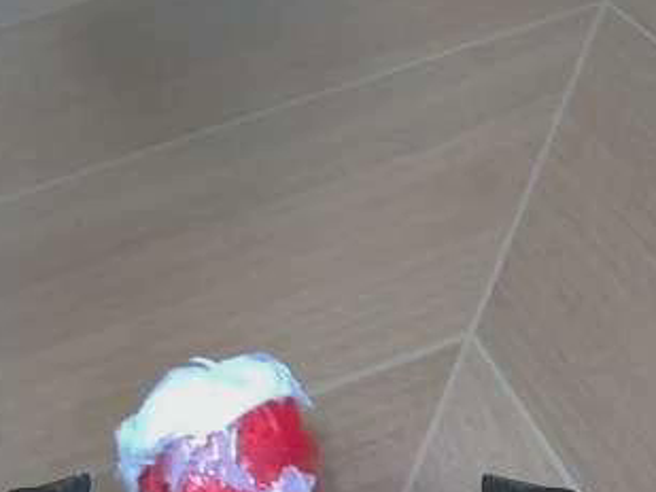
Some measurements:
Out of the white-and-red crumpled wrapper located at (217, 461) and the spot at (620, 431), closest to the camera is the white-and-red crumpled wrapper located at (217, 461).
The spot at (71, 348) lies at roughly twenty-eight centimetres from the camera.
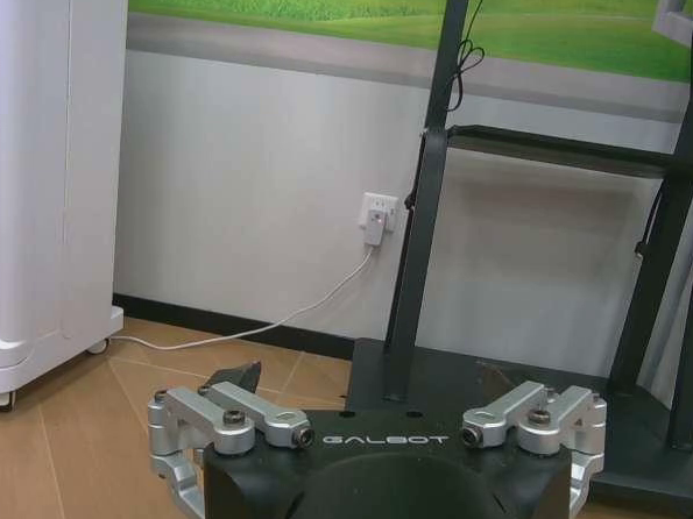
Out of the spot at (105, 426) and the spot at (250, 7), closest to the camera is the spot at (105, 426).
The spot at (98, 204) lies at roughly eighty-eight centimetres from the camera.
